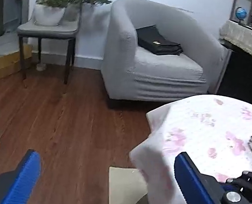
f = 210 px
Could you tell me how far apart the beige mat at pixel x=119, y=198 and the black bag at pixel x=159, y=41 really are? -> My estimate is 3.4 ft.
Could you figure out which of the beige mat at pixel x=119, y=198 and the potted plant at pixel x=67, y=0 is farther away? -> The potted plant, it's more distant.
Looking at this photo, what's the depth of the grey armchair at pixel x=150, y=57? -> It's 4.0 ft away.
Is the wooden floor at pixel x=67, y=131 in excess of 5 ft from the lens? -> no
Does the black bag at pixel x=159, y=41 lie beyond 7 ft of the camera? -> no
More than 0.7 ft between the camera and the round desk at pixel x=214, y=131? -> yes
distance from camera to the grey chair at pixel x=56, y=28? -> About 4.0 ft from the camera.
